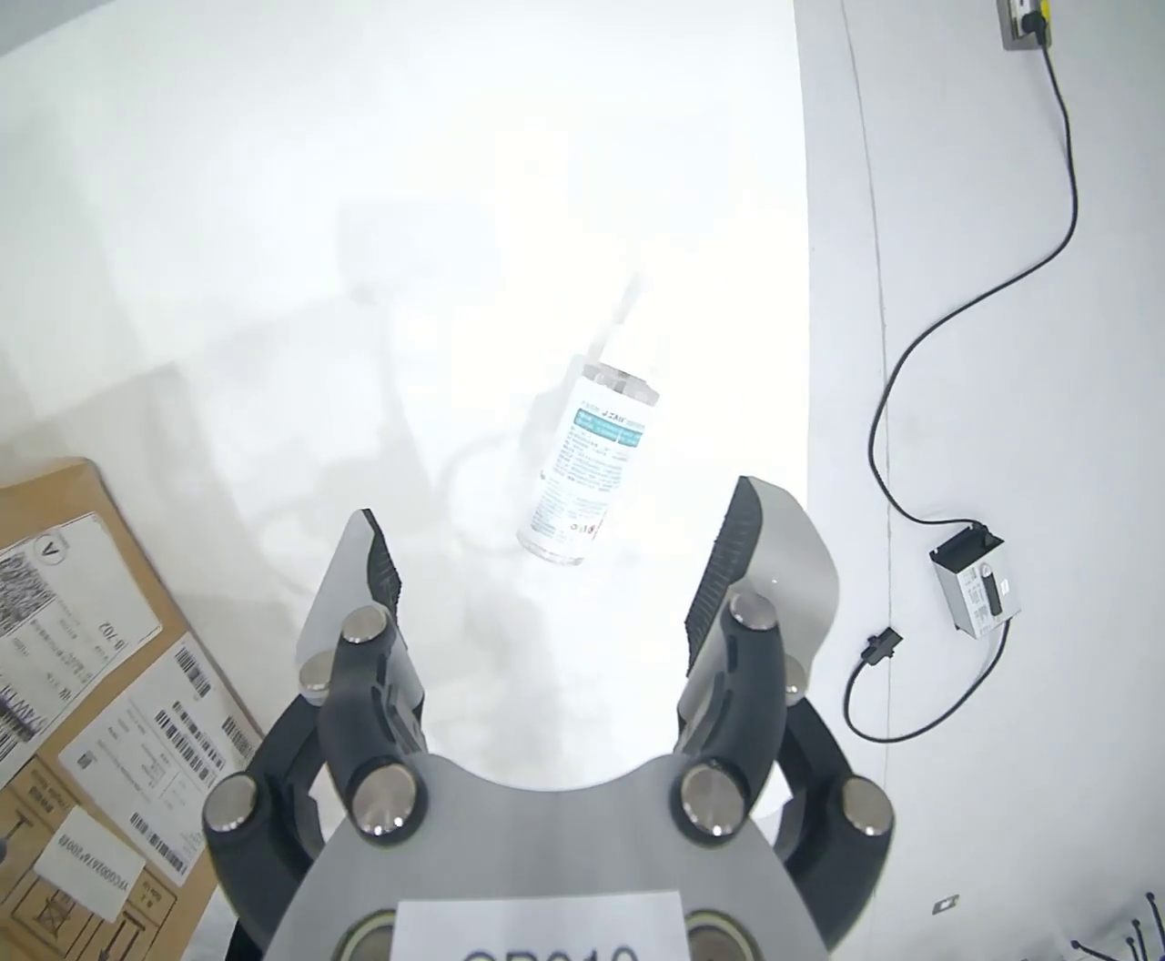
What's the distance between the grey adapter at (x=975, y=582) and the white label at (x=592, y=465)? Give it in inches.
47.4 in
From this vantage point, how far off is the grey adapter at (x=975, y=582)? Give it in inches.
37.2 in
Looking at the grey adapter at (x=975, y=582), how wide is it? Give it in inches.
5.9 in
